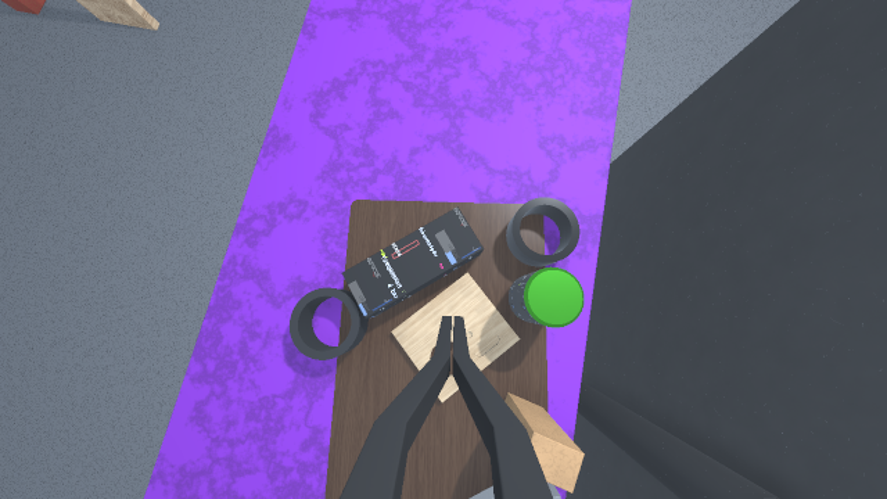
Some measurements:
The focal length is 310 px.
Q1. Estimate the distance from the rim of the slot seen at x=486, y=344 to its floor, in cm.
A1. 0.6

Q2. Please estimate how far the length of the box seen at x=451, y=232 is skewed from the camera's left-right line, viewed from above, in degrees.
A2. 30

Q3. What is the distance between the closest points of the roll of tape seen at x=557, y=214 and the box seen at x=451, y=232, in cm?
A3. 4.8

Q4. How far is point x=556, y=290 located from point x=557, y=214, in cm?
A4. 14.8

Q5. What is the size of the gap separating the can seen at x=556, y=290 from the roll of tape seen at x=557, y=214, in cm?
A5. 1.4

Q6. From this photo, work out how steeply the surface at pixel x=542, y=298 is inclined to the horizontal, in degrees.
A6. 0

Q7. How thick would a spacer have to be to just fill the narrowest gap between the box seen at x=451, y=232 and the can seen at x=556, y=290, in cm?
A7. 6.8

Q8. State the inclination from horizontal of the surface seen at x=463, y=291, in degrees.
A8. 0

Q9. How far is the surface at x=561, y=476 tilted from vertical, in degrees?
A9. 90

